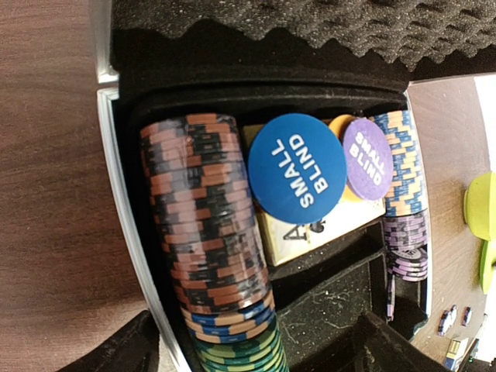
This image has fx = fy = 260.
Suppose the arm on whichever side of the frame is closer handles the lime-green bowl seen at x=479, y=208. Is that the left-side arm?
no
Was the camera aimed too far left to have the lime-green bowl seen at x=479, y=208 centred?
yes
